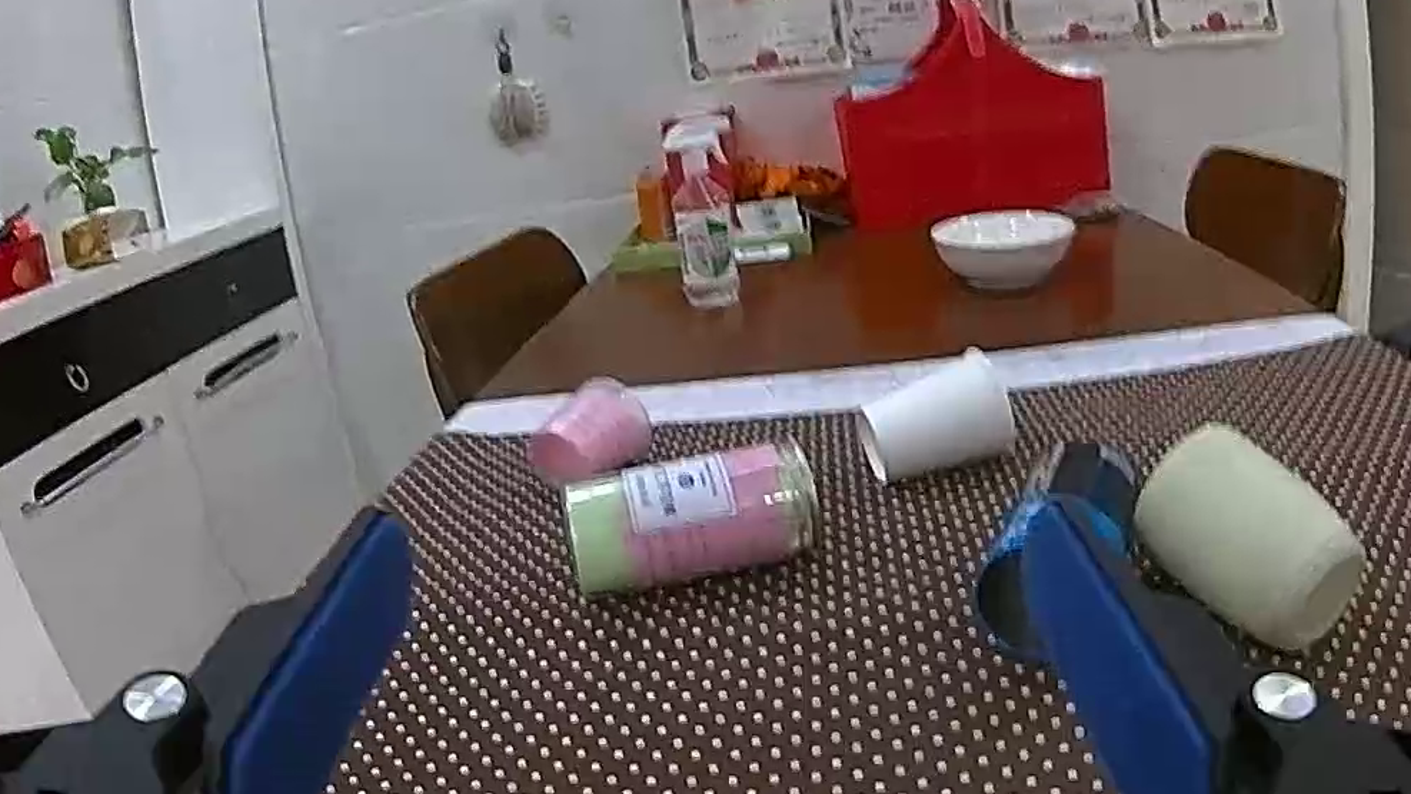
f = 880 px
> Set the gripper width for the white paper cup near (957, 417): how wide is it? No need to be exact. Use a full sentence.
For the white paper cup near (957, 417), the width is 0.06 m.
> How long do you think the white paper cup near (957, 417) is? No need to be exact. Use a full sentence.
Measured end to end, the white paper cup near (957, 417) is approximately 0.10 m.
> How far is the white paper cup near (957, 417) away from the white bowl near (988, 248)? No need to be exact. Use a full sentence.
The distance separating the white paper cup near (957, 417) and the white bowl near (988, 248) is roughly 0.42 m.
